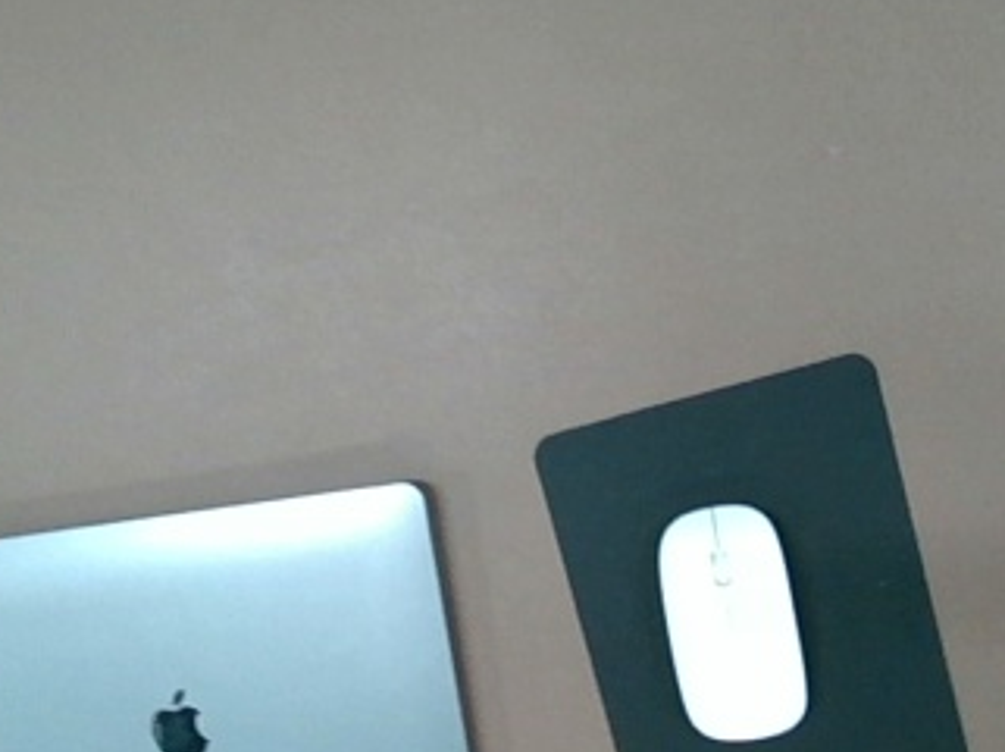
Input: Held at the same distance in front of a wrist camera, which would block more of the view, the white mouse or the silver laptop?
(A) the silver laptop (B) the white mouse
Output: A
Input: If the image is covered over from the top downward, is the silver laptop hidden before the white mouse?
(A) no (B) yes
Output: A
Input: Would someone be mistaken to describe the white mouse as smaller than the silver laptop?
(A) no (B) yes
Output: A
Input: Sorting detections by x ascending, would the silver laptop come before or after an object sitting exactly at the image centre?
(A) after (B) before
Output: B
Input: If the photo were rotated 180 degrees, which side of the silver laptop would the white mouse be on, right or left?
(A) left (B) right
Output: A
